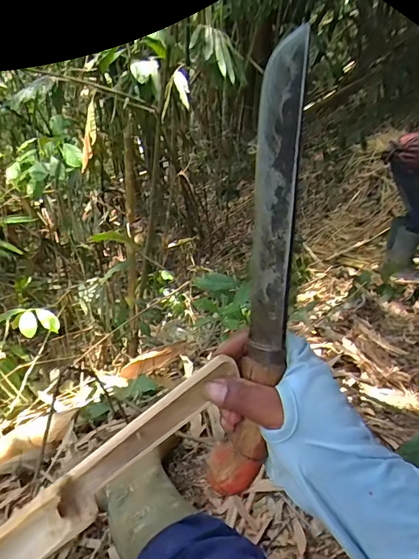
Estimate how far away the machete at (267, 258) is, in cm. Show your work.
Endpoints: (301, 25), (235, 494)
Actual size ≈ 35.8 cm
Size in the image = √((301 − 235)² + (494 − 25)²) = 474 px
Focal length ≈ 430 px
Distance = focal length × actual size ÷ size in the image = 430 × 35.8 ÷ 474 = 32.5 cm
